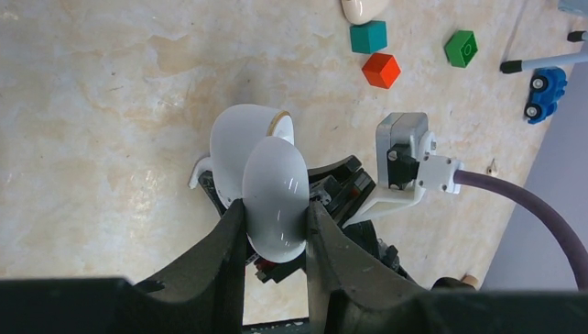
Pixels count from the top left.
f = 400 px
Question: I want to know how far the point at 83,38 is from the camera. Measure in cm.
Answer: 24.6

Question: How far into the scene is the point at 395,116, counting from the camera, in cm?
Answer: 25.1

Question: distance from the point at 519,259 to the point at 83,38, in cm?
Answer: 89.9

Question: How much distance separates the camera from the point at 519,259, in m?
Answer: 0.847

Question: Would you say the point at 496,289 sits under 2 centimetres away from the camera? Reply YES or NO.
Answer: NO

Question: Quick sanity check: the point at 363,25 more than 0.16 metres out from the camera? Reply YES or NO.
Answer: YES

